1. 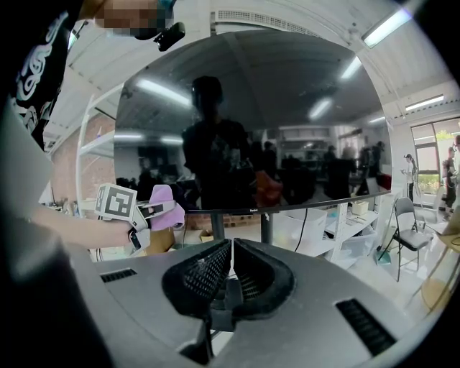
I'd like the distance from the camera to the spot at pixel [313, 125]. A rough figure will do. Close to 0.22 metres.
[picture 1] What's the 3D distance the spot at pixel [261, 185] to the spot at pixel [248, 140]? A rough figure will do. The distance is about 0.12 metres.
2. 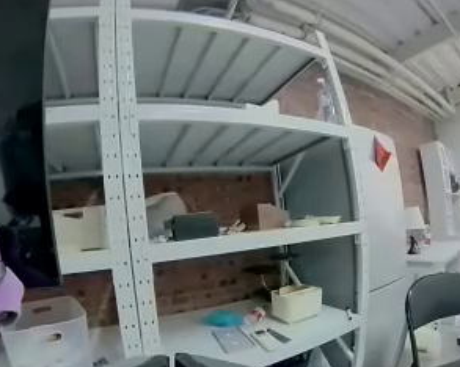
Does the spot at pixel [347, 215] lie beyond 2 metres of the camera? no
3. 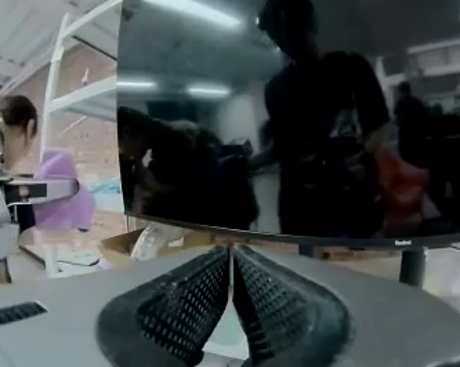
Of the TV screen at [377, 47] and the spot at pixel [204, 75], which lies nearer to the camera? The TV screen at [377, 47], I think.
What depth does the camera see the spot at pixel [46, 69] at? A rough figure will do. Maybe 1.87 metres.
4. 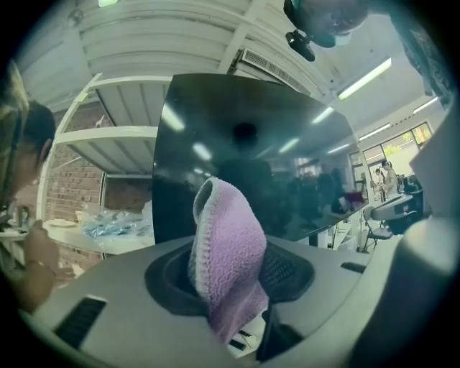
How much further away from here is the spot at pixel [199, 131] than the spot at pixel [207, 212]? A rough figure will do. 0.23 metres.
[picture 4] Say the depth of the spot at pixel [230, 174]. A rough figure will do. 0.29 metres, roughly.
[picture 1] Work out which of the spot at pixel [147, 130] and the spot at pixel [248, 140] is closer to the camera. Pretty sure it's the spot at pixel [248, 140].
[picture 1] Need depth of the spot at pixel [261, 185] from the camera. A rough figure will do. Close to 0.27 metres.
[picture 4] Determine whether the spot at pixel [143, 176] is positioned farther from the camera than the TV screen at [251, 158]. yes
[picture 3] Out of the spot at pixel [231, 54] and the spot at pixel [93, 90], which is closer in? Closer: the spot at pixel [231, 54]
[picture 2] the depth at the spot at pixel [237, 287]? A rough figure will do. It's about 1.43 metres away.
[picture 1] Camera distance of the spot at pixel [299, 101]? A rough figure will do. Maybe 0.22 metres.
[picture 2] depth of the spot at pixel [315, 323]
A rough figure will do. 0.93 metres or so.
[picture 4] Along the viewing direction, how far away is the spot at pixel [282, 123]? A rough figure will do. The spot at pixel [282, 123] sits about 0.36 metres away.
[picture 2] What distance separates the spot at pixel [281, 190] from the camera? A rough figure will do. The camera is 1.61 metres from the spot at pixel [281, 190].
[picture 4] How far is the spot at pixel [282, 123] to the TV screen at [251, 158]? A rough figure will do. Just about 0.21 metres.
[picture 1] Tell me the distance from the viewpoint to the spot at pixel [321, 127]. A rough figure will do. 0.21 metres or so.
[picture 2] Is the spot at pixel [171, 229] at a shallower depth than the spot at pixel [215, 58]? yes
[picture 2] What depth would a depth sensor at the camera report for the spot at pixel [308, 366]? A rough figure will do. I'd estimate 0.91 metres.
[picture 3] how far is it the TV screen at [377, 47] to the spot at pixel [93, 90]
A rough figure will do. About 0.84 metres apart.
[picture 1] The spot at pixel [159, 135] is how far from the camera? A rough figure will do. Looks like 0.29 metres.
